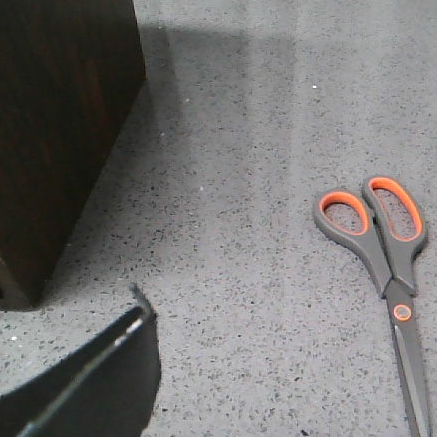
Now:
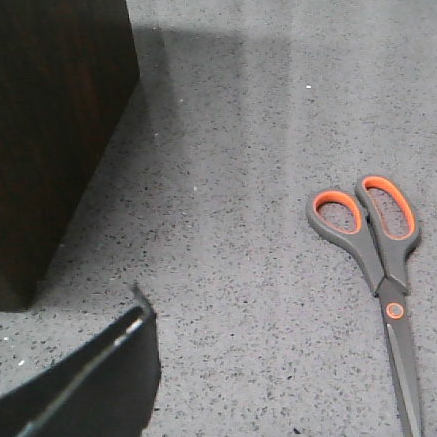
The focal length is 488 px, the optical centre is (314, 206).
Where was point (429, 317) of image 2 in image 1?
[436, 319]
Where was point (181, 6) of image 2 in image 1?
[187, 5]
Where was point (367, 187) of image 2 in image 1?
[373, 188]
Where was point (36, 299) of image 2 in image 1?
[44, 299]
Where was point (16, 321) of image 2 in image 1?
[24, 320]
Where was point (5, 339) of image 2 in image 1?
[13, 339]
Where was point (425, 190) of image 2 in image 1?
[432, 191]
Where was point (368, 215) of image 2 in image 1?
[375, 216]
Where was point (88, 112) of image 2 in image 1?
[95, 112]
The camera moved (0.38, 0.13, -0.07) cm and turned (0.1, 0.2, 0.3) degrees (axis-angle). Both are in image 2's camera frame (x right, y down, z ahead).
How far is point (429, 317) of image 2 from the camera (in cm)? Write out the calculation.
In image 1: (436, 319)
Lens distortion: small
Without the rotation = (436, 319) rotated by (-0.1, -0.2, -0.3) degrees = (435, 319)
Shift in x = 435 − 429 = 6 px, too small to triangulate
Depth ≈ 30.6 cm
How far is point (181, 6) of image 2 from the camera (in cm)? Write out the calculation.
In image 1: (187, 5)
Lens distortion: small
Without the rotation = (187, 5) rotated by (-0.1, -0.2, -0.3) degrees = (184, 6)
Shift in x = 184 − 181 = 3 px, too small to triangulate
Depth ≈ 56.6 cm
